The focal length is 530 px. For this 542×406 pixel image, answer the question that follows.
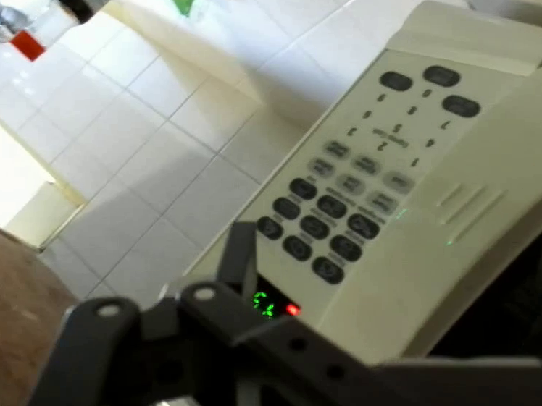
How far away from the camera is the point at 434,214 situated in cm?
18.6

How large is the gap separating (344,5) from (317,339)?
0.338 meters

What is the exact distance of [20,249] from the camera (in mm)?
683

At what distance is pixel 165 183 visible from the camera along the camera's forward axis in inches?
28.28

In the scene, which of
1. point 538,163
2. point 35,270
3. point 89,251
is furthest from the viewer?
point 89,251

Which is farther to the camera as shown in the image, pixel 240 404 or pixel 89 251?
pixel 89 251

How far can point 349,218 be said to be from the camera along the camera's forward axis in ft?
0.750

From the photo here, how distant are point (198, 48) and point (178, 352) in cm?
65.5

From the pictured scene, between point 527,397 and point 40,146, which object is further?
point 40,146

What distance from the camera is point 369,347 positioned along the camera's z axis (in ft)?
0.588

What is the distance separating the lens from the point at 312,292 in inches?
8.58

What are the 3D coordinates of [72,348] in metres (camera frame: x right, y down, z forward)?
(-0.036, 0.026, 0.099)

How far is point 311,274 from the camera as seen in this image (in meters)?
0.222

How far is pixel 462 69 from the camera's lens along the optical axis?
245 mm

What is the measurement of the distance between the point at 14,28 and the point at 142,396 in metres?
1.015

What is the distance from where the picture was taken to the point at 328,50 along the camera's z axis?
0.457 m

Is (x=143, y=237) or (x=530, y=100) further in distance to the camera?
(x=143, y=237)

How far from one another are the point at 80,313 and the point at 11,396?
0.894 feet

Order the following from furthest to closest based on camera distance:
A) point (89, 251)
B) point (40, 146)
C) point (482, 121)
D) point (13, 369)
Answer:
1. point (40, 146)
2. point (89, 251)
3. point (13, 369)
4. point (482, 121)

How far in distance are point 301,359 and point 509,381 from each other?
0.119 feet

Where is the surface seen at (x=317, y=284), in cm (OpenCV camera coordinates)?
(1.9, 3.4, 21.9)

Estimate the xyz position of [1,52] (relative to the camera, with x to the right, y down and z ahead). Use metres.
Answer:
(-0.482, -0.271, 0.967)

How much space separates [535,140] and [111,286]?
22.88 inches
